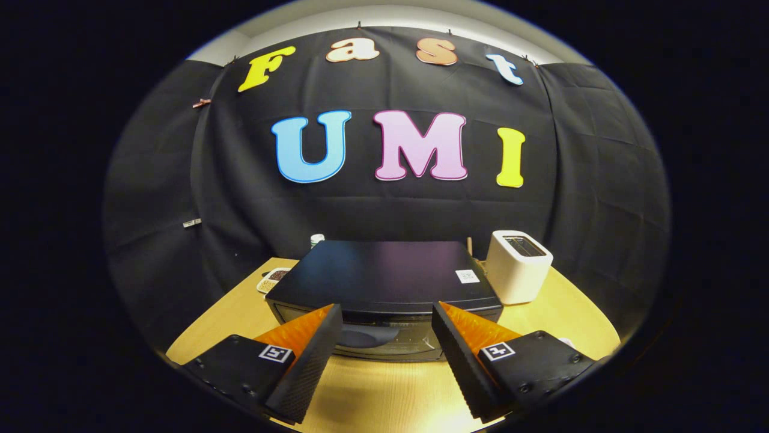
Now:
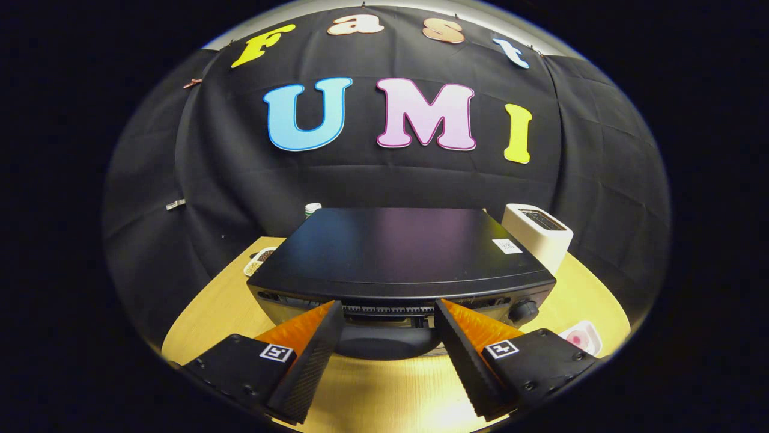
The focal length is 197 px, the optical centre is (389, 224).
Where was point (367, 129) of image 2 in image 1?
[366, 162]
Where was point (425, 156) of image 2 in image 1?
[420, 187]
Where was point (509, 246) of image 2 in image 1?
[469, 276]
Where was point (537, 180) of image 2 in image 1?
[531, 202]
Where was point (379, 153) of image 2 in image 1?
[378, 185]
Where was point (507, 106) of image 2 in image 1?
[499, 130]
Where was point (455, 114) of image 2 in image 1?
[447, 144]
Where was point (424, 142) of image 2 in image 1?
[418, 174]
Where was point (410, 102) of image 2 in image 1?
[405, 135]
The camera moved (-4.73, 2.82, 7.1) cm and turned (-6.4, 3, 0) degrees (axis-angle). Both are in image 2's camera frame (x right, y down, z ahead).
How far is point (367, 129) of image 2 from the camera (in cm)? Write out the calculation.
Same point in image 1: (366, 162)
Lens distortion: too large to triangulate
Estimated depth: about 57.9 cm
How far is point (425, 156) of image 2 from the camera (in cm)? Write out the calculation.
Same point in image 1: (420, 187)
Lens distortion: too large to triangulate
Estimated depth: about 63.6 cm
